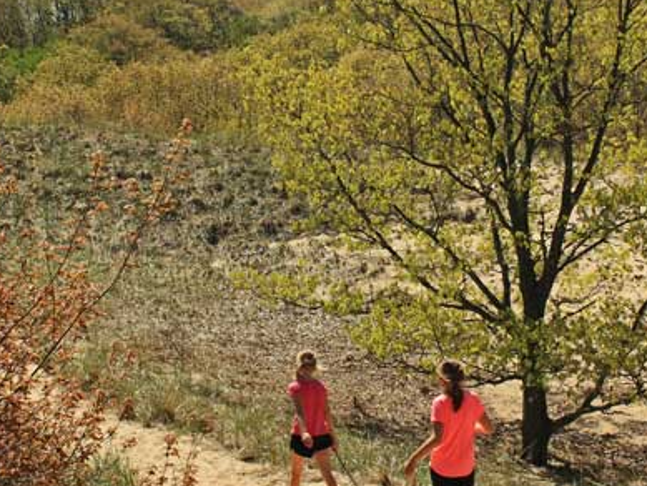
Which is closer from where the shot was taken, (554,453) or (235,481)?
(235,481)

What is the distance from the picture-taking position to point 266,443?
10319mm

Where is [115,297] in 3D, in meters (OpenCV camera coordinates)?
(-3.71, 0.96, 17.47)

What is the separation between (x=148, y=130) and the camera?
30435 millimetres

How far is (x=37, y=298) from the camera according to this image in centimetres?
600

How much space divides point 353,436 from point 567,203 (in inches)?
145

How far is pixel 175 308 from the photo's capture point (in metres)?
17.4

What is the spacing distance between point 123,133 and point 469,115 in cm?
1954

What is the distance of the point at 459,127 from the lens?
11.5 metres

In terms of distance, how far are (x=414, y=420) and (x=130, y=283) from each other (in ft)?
25.0

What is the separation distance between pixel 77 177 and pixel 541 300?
16.4 metres

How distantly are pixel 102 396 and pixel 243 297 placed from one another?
12.7 meters

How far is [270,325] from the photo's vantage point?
1732 cm

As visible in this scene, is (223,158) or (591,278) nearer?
(591,278)

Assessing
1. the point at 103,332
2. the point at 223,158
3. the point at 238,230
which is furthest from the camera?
the point at 223,158

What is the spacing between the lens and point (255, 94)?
40.1 feet

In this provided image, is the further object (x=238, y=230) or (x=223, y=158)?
(x=223, y=158)

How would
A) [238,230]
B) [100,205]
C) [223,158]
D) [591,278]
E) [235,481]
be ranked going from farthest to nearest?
[223,158], [238,230], [591,278], [235,481], [100,205]

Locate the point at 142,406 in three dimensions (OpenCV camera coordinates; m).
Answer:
(-2.07, 1.87, 11.23)

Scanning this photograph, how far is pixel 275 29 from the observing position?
152 feet

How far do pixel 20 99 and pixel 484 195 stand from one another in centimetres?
2672

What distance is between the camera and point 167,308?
57.0ft

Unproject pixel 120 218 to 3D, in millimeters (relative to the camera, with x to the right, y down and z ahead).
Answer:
(-4715, -566, 22685)
